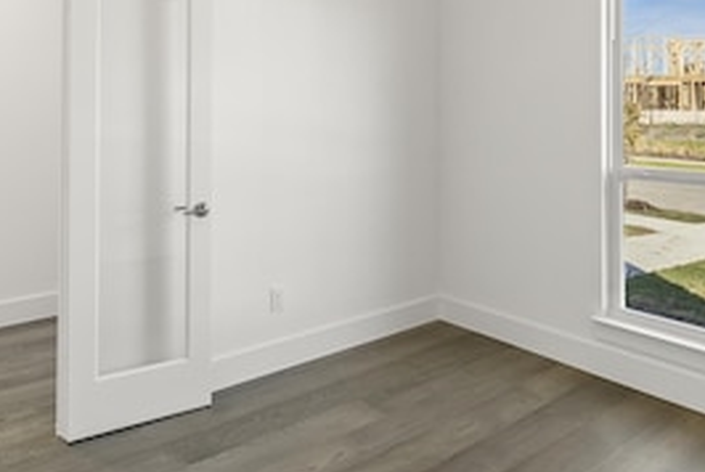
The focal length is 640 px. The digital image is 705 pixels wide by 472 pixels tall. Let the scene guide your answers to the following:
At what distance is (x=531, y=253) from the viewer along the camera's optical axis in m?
3.96

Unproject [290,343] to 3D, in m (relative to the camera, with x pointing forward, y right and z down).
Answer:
(3.78, -0.36, 0.56)

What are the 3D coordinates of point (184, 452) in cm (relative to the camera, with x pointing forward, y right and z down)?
(289, -72, 87)

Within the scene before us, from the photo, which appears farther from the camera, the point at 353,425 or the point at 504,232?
the point at 504,232

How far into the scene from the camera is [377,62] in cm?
398

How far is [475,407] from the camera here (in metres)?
3.35

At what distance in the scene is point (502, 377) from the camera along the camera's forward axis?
368 centimetres

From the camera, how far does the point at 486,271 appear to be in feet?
13.9

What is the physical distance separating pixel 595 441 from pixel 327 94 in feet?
7.27

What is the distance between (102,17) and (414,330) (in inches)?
108

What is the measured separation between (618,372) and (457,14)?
7.65ft

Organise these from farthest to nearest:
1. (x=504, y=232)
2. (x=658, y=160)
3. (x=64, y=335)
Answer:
(x=504, y=232) → (x=658, y=160) → (x=64, y=335)

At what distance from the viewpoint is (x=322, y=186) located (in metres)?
3.83

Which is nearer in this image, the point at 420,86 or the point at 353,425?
the point at 353,425

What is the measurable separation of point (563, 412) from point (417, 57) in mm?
2279

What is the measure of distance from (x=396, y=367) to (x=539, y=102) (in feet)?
5.69

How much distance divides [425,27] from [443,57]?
24 centimetres

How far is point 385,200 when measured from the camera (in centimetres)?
419

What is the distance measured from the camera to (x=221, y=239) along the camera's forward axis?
3438 mm

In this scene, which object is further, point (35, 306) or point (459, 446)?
point (35, 306)

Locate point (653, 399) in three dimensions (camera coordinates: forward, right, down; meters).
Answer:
(3.46, 1.48, 0.76)

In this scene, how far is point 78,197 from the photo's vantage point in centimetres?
277

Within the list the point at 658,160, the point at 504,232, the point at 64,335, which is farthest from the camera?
the point at 504,232
